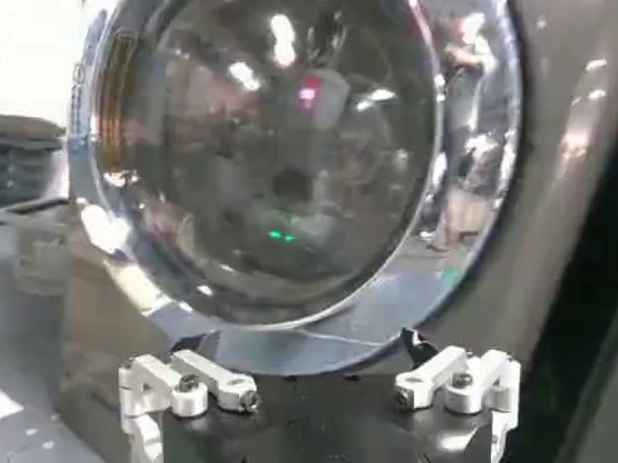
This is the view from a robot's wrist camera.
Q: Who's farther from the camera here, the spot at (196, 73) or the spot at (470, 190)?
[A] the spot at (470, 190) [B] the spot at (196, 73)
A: B
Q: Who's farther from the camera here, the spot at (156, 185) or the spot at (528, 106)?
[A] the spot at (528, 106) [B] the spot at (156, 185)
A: B
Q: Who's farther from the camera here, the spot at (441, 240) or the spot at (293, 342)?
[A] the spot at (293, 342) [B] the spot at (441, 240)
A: A
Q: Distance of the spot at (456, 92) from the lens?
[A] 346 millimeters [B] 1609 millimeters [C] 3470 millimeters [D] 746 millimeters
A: A
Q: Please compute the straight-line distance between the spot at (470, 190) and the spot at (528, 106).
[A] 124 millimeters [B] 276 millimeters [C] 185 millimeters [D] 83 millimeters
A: D
